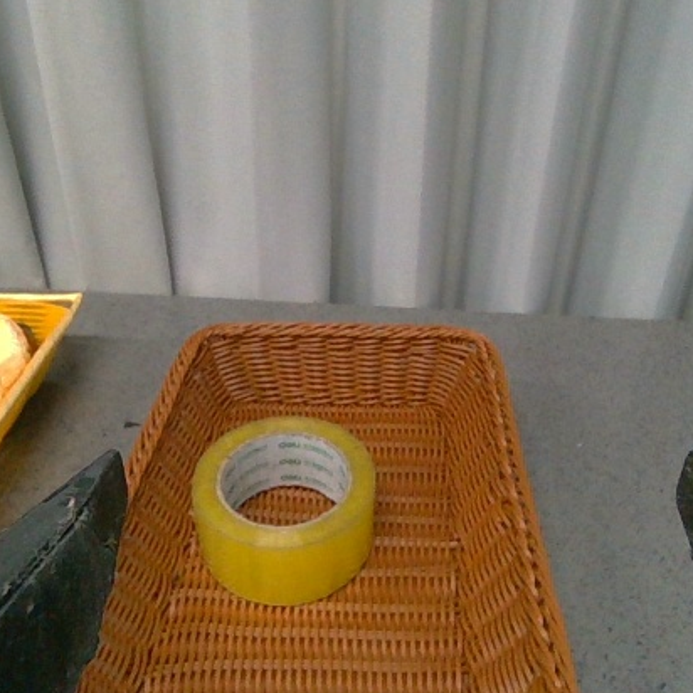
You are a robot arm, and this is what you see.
Is the separation between the basket at (468, 411) and the tool tip below 20 cm? True or false? False.
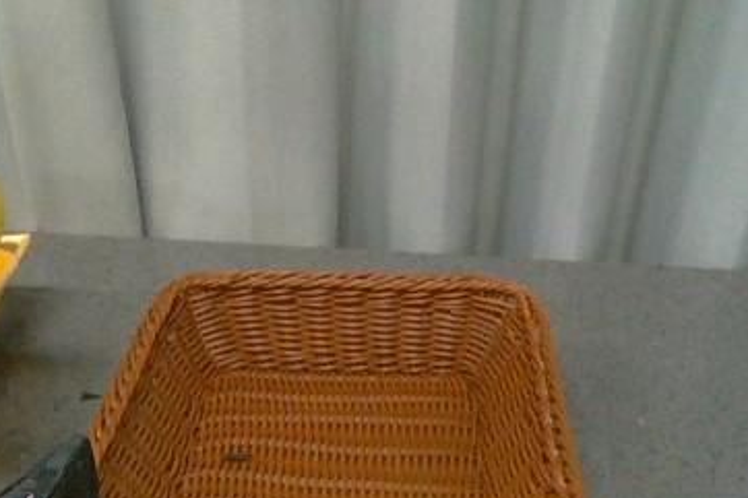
Is the separation between the brown basket at (329, 490) and the tool tip below 50 cm? True or false? True.
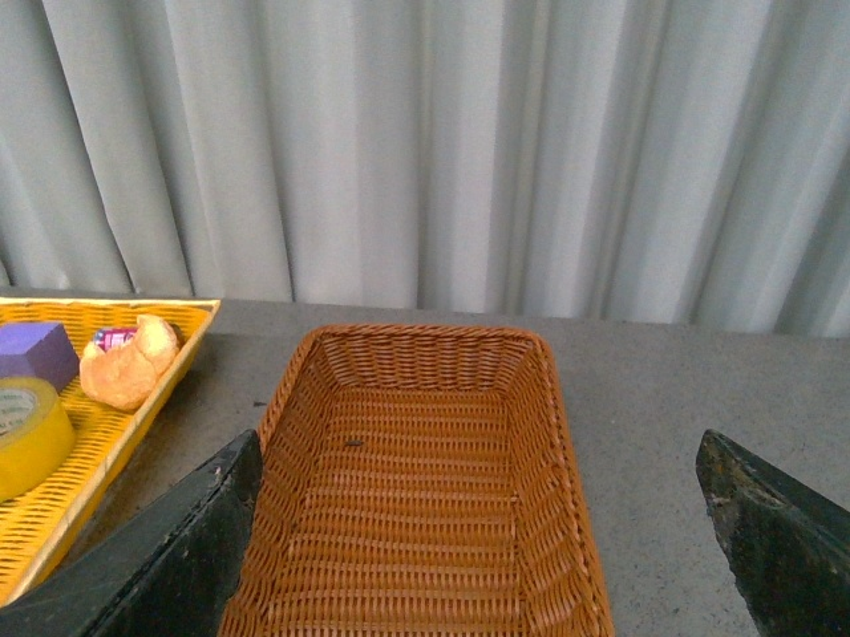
Is the separation between the brown basket at (400, 336) and the tool tip below 60 cm? True or false? True.
